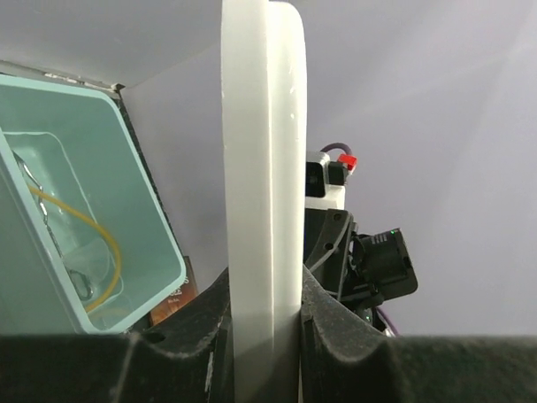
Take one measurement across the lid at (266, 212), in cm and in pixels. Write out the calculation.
Actual size ≈ 1.8 cm
Endpoints: (226, 212), (304, 212)
Size in pixels = 304 - 226 = 78 px
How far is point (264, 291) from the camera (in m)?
0.087
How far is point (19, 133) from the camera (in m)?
0.505
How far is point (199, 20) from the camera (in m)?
0.700
